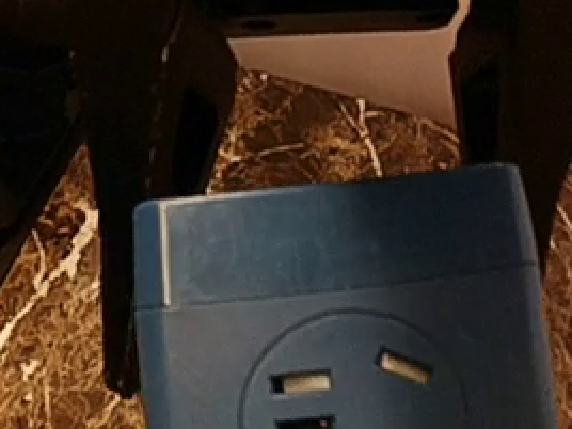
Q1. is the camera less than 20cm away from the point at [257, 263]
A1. Yes

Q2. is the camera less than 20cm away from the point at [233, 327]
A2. Yes

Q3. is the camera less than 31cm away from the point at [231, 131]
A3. No

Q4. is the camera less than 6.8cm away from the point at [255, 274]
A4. No

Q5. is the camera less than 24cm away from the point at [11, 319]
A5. No

